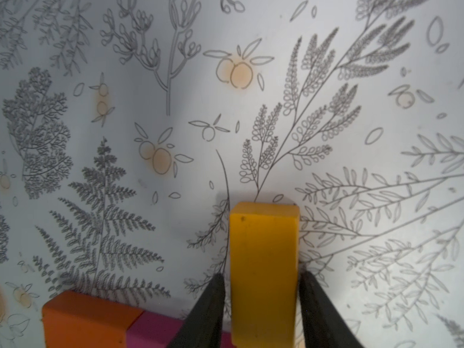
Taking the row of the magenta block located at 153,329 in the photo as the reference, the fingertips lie above it.
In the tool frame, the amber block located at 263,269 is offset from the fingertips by 0.1 cm right, 1.4 cm up and 0.4 cm back.
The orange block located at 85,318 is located 10.5 cm from the end effector's fingertips.
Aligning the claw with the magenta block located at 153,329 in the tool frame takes 5.9 cm left and 3.6 cm down.
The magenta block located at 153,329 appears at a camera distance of 11.0 cm.
